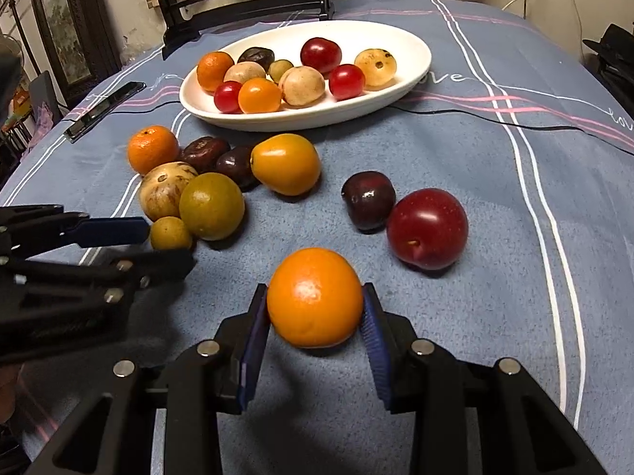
Q1. To keep a tool well away from the round orange fruit at (314, 290), on which side of the red fruit at (429, 221) should it wait, right or left in the image?
A1. right

Q2. On a mirror-reversed display of this view, which side of the round orange fruit at (314, 290) would the red fruit at (429, 221) show up on, left or right?
A2. left

Q3. Imagine walking toward the camera from a point far beyond both objects along its line of sight. Which would you reach first, the round orange fruit at (314, 290) or the yellow fruit at (285, 162)?
A3. the yellow fruit

